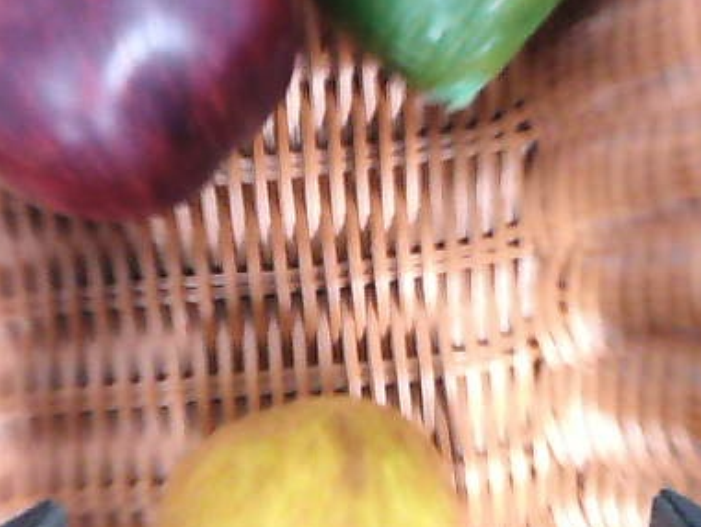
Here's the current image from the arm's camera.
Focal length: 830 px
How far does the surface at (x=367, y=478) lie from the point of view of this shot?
Close to 139 millimeters.
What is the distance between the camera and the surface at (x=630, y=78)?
Estimated at 143 millimeters.
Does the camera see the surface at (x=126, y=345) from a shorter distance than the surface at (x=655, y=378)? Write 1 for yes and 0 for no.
0
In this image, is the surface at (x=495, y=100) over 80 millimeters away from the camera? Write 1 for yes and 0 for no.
1
